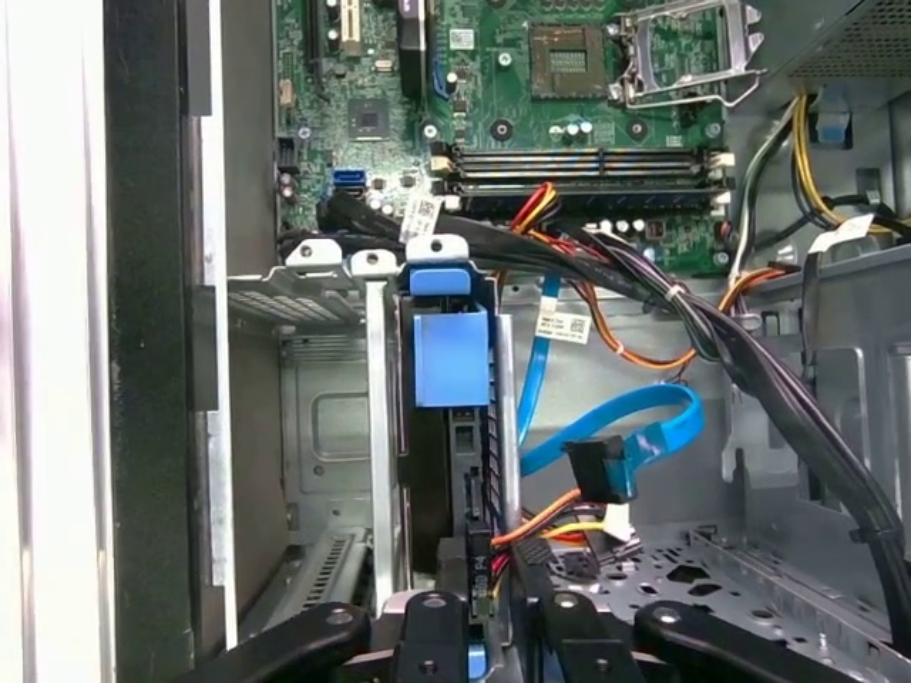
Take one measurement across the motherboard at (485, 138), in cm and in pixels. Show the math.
Physical span ≈ 24.0 cm
Opposite edges: (278, 138), (723, 138)
Apparent span = 723 − 278 = 445 px
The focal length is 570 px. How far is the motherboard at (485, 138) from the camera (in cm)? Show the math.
Distance from the camera = focal length × physical span ÷ apparent span = 570 × 24.0 ÷ 445 = 30.7 cm
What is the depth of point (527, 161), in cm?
29.7
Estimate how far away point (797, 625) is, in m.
0.21
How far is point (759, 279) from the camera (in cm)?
28.2
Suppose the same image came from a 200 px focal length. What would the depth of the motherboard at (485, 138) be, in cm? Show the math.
Distance from the camera = focal length × physical span ÷ apparent span = 200 × 24.0 ÷ 445 = 10.8 cm
